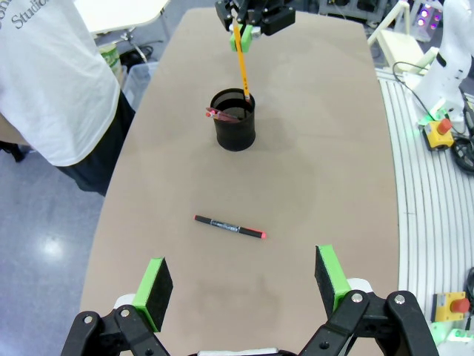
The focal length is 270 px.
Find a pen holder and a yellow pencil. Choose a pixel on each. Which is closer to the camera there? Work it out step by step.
Pen holder: at (235, 136), depth: about 50.6 cm
Yellow pencil: at (238, 29), depth: about 35.9 cm
Depths: 35.9 < 50.6
Closer to the camera: yellow pencil
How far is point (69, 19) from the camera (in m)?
0.441
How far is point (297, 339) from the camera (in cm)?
40.1
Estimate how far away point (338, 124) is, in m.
0.564
